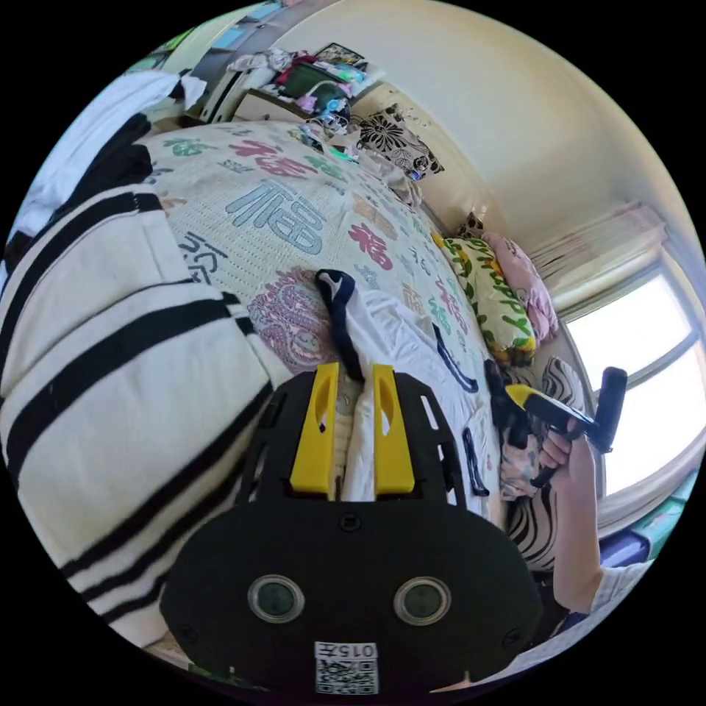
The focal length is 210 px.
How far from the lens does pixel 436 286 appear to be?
60.4 cm

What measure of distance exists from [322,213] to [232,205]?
178mm

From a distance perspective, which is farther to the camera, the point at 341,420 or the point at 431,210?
the point at 431,210

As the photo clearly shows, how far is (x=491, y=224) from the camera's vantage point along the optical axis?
1.36m

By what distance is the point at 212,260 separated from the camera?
15.6 cm

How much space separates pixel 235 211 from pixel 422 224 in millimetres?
1057

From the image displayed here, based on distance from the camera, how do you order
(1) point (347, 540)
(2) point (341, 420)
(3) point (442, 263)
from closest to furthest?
1. (1) point (347, 540)
2. (2) point (341, 420)
3. (3) point (442, 263)

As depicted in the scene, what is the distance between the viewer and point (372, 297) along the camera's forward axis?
0.32 meters

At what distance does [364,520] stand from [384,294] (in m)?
0.34

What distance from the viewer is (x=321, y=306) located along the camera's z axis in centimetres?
24.1

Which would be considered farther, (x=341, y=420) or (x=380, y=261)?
(x=380, y=261)

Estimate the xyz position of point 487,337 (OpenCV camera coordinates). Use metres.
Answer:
(0.667, -0.117, 0.939)

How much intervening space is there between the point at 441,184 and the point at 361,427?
70.35 inches

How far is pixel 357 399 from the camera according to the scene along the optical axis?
9.05 inches

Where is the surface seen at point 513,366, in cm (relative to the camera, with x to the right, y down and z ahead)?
(91.4, 3.4, 100.9)

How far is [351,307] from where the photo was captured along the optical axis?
0.27 m

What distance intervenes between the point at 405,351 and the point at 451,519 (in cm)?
29.3

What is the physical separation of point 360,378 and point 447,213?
1769 millimetres

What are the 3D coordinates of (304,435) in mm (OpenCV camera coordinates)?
(-21, 29, 77)

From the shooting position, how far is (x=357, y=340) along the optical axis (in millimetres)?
247

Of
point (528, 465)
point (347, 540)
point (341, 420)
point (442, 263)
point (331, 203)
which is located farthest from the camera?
point (442, 263)

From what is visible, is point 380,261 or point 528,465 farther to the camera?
point 528,465

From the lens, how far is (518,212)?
4.030ft
